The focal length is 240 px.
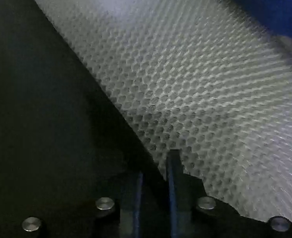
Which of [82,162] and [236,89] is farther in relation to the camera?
[236,89]

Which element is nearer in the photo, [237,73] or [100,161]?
[100,161]

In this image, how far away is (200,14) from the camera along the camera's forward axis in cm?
16.3

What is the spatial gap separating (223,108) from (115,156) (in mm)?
74

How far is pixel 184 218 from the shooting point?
0.08 metres

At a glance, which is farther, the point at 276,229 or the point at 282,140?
the point at 282,140

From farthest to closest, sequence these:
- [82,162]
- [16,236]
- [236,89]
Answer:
1. [236,89]
2. [82,162]
3. [16,236]

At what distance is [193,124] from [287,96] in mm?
70

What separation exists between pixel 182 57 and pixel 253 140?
0.07 meters

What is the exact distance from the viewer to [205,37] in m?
0.16

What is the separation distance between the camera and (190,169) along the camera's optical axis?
14.2 centimetres

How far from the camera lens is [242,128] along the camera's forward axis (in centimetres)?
14.4

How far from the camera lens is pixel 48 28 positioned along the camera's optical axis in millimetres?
149

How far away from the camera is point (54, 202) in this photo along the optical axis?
0.12 m

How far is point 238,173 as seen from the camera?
5.47 inches

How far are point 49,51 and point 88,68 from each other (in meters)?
0.03

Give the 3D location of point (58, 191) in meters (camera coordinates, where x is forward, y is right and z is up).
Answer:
(0.123, -0.048, -0.041)

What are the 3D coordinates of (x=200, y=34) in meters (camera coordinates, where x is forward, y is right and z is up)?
(0.159, 0.038, 0.059)

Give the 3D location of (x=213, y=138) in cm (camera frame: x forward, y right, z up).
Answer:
(14.4, 4.2, -1.3)

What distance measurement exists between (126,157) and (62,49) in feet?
0.26

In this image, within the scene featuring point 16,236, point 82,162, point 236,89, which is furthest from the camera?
point 236,89

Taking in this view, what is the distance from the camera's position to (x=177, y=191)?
0.09 meters
